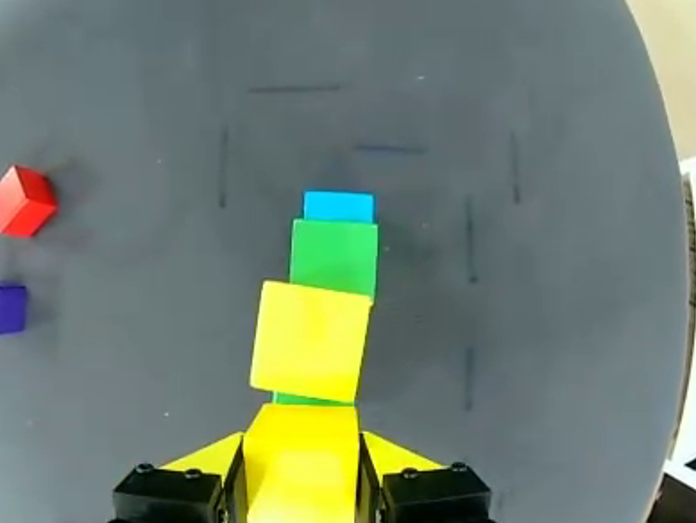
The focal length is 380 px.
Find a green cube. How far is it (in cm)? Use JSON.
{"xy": [333, 251], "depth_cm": 13.0}
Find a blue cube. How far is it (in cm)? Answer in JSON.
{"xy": [353, 206], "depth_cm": 15.7}
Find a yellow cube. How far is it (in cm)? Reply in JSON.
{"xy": [310, 330], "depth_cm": 10.2}
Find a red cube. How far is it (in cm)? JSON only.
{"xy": [24, 201], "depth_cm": 15.8}
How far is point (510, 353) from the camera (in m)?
0.19
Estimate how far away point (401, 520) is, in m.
0.06
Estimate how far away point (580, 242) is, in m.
0.19
